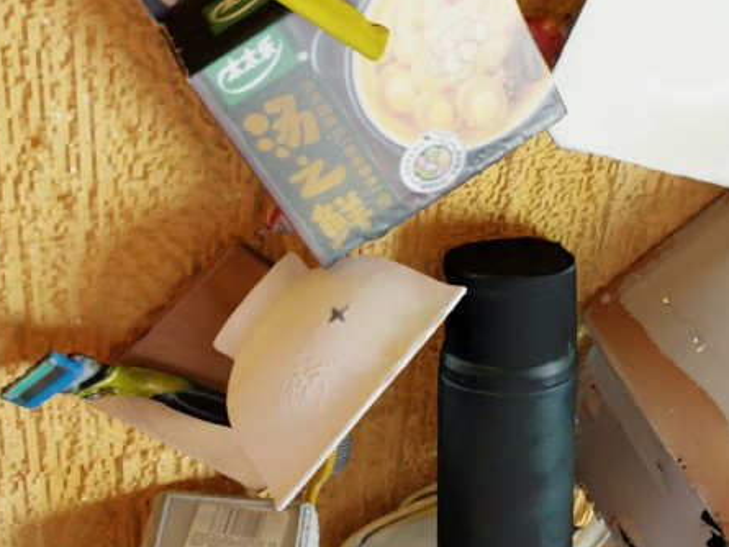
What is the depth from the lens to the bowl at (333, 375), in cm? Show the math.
Edges: (459, 287), (276, 503)
Physical size parallel to the image plane ≈ 11.5 cm
Size in the image = √((459 - 276)² + (503 - 287)²) = 283 px
Focal length ≈ 1500 px
Distance = focal length × physical size / size in the image = 1500 × 11.5 / 283 = 61.0 cm
